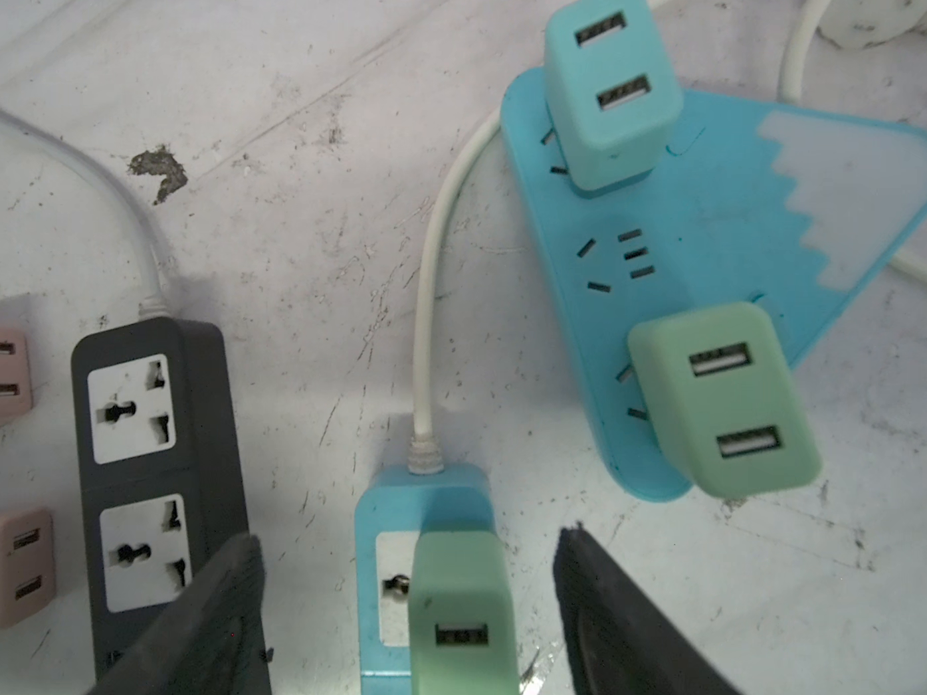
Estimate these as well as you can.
If I crop a thin strip at a time from the right side, which of the teal plug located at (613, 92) or the blue power strip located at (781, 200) stays in the picture longer? Return JSON.
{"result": "the teal plug"}
Would lifting the teal plug straight up in the picture leave it on the right side of the image? Return JSON.
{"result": "yes"}
If the photo were rotated 90 degrees clockwise, which would be further left: the teal plug or the green block adapter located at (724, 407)? Return JSON.
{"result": "the green block adapter"}
